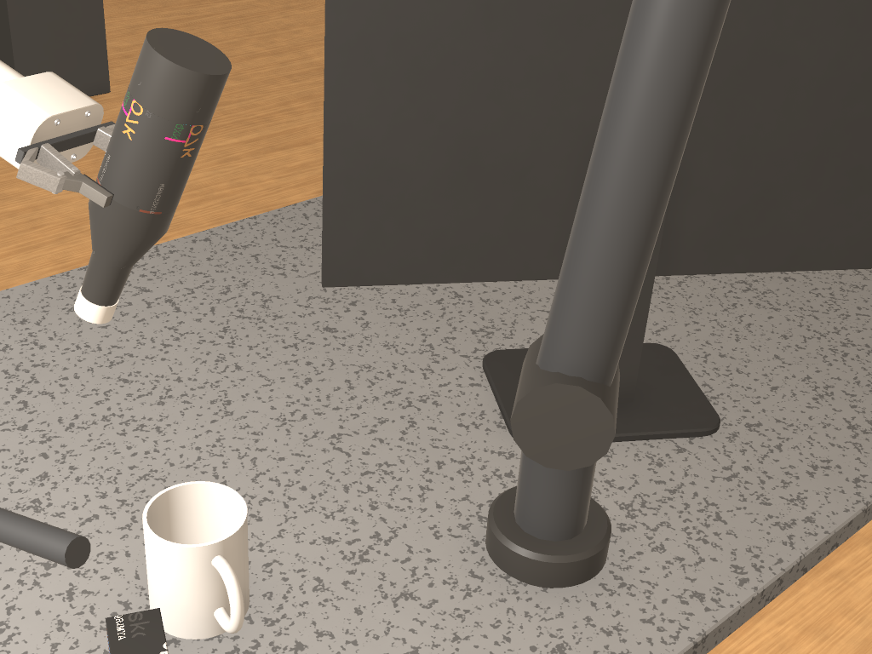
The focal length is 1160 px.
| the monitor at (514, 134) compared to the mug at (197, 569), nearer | the mug |
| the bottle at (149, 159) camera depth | 80.0 cm |
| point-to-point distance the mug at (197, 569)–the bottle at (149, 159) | 29.8 cm |
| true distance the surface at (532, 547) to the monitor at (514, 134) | 36.6 cm |
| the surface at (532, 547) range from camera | 94.7 cm |
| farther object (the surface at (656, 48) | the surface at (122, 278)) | the surface at (122, 278) |
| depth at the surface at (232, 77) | 410.1 cm |
